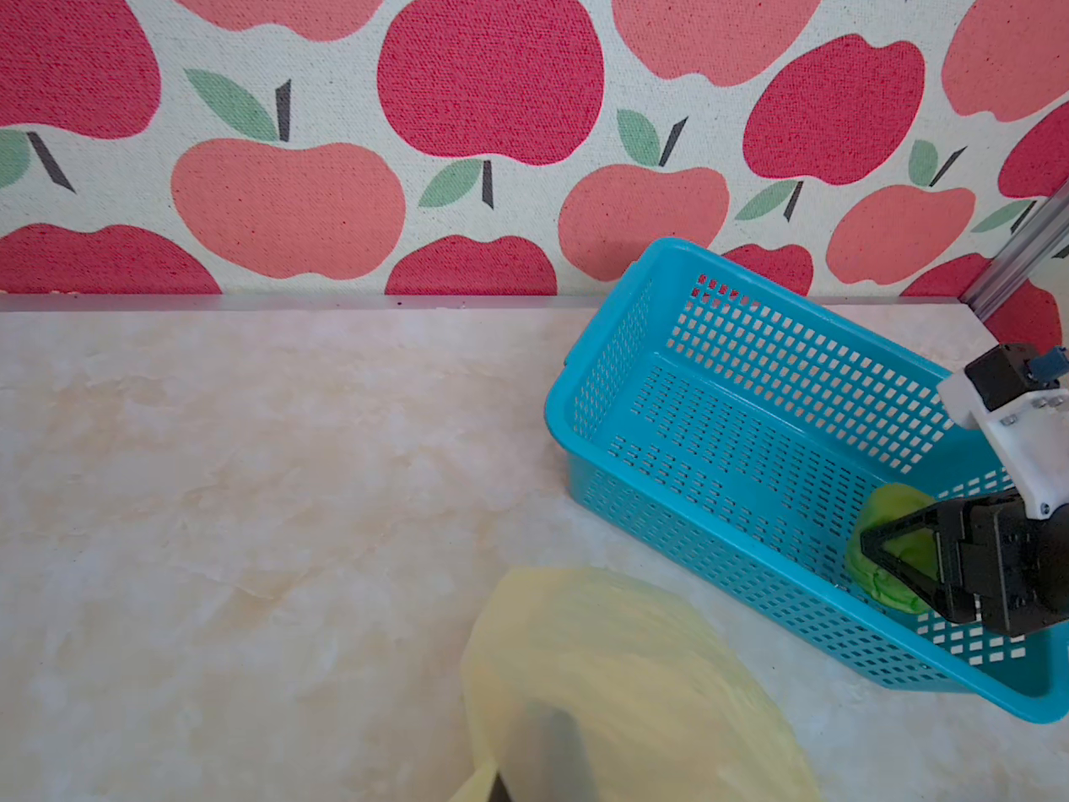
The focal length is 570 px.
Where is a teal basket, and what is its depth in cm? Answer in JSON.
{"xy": [619, 340], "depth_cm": 46.6}
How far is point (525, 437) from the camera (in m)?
0.49
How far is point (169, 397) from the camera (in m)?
0.45
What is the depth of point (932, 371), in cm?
48.2
